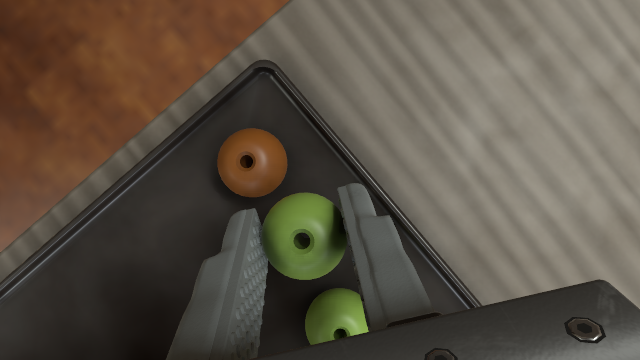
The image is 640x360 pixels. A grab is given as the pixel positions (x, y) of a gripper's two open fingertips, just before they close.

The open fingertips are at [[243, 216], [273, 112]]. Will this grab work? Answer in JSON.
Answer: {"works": true}

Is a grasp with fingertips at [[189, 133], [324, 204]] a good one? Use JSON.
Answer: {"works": true}

